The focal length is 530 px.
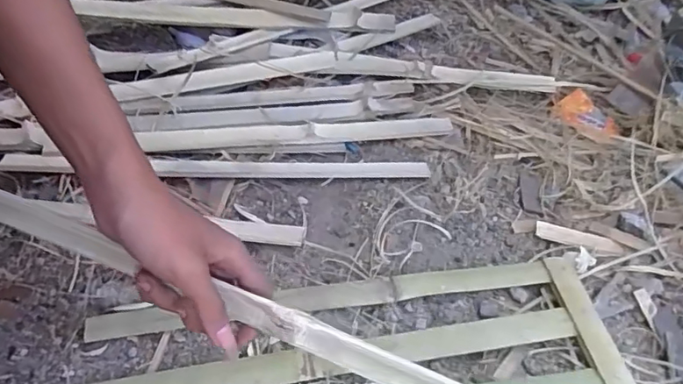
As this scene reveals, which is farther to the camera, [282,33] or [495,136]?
[282,33]

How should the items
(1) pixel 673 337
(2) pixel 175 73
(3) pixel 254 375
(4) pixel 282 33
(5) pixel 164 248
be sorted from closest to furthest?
1. (5) pixel 164 248
2. (3) pixel 254 375
3. (1) pixel 673 337
4. (2) pixel 175 73
5. (4) pixel 282 33

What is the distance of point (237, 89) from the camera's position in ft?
2.35

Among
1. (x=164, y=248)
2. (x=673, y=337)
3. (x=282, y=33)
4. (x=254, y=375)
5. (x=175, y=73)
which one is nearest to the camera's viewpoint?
(x=164, y=248)

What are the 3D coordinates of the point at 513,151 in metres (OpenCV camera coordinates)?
(0.221, -0.053, 0.689)

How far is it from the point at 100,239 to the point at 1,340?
211 mm

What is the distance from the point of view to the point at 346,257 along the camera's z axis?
0.58m

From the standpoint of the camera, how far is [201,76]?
709mm

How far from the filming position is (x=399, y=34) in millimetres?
829

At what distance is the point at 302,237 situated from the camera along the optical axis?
58.1 cm

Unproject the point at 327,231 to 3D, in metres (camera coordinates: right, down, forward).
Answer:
(-0.015, 0.044, 0.608)

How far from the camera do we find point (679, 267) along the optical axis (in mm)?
583

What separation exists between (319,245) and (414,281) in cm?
11.4

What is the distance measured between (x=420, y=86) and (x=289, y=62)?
7.23 inches

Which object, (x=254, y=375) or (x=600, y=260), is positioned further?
(x=600, y=260)

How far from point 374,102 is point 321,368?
365 mm

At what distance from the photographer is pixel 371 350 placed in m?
0.37

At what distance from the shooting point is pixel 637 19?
0.95m

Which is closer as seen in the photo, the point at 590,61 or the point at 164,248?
the point at 164,248

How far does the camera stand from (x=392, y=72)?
0.73m

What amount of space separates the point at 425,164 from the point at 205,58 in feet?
1.07

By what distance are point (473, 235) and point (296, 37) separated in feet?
1.33

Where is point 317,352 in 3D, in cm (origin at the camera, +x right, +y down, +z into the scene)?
(-1.7, 11.3, 37.6)
